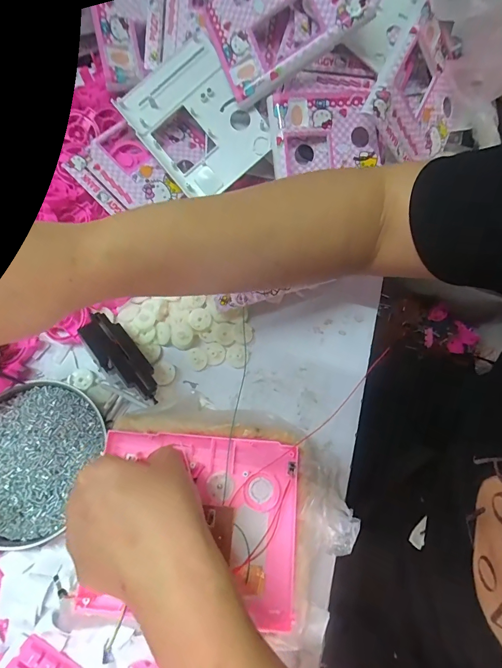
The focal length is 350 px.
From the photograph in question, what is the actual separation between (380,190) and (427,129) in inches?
7.96

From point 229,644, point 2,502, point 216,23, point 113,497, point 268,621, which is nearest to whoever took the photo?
point 229,644

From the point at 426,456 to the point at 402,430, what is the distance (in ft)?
0.110

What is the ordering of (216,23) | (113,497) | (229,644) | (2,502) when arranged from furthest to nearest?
(216,23), (2,502), (113,497), (229,644)

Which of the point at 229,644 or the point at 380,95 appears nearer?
the point at 229,644

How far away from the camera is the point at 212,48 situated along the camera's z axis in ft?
1.195

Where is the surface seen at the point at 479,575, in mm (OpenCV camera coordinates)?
(143, 151, 221)

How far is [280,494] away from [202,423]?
0.088 meters

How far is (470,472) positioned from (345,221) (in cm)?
27.0

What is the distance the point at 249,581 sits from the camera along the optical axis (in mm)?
279

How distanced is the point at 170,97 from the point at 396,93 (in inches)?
9.09

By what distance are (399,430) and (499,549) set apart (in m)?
0.186

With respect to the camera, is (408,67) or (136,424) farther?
(408,67)

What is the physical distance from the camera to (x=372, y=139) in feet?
1.262

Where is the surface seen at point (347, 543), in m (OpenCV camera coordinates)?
(0.080, 0.173, 0.293)

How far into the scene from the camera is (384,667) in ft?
1.106

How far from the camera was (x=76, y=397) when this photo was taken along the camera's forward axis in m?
0.335

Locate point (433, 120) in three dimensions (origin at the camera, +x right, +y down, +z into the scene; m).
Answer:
(0.199, -0.233, 0.387)

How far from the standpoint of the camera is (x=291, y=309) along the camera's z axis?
0.382 meters

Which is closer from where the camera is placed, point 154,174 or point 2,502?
point 2,502

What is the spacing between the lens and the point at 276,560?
0.283m

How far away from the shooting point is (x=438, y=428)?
1.209ft

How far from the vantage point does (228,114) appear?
375mm
